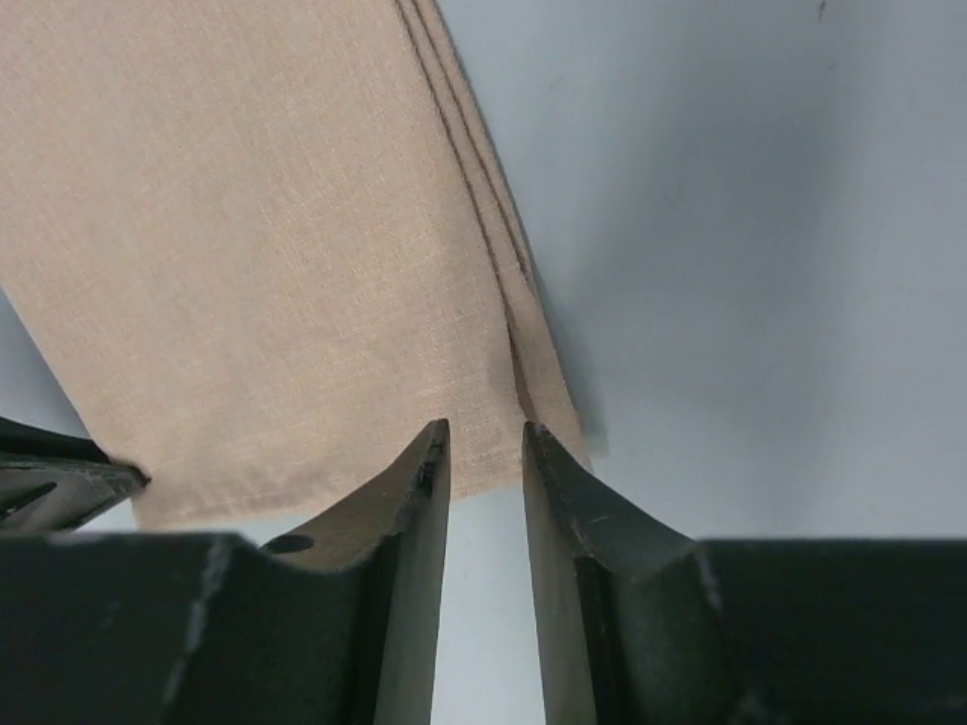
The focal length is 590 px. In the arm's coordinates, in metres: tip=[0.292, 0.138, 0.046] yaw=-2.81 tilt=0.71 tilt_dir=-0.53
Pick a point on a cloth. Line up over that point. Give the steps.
Cloth: at (266, 272)
Spot straight below the gripper: (537, 390)
Error right in the image: about -0.107 m
Error up in the image: about 0.025 m
Image right, in the arm's axes = (cos(yaw), sin(yaw)) = (cos(-2.81), sin(-2.81)) = (-0.946, -0.326)
Image up, in the arm's axes = (-sin(yaw), cos(yaw)) = (0.326, -0.946)
Move = error right * image right + error up * image up = -0.107 * (-0.946, -0.326) + 0.025 * (0.326, -0.946) = (0.109, 0.011) m
Target = tip + move = (0.292, 0.138) + (0.109, 0.011) = (0.401, 0.149) m
Length of the move = sqrt(0.109^2 + 0.011^2) = 0.110 m
Lined up to begin with (within 0.02 m)? 0.110 >= 0.02, so no
